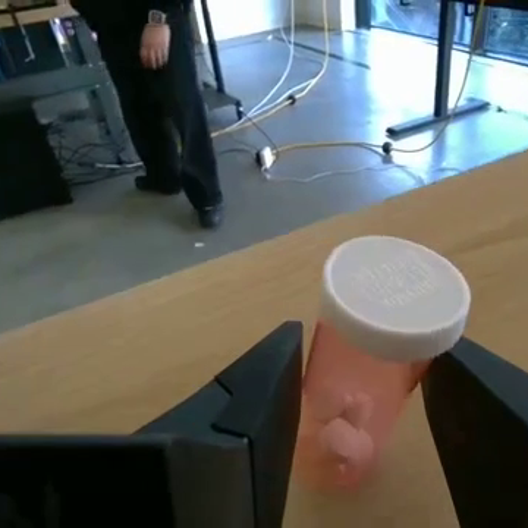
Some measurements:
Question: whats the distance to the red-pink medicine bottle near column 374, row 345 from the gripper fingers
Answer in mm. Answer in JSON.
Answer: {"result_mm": 24}

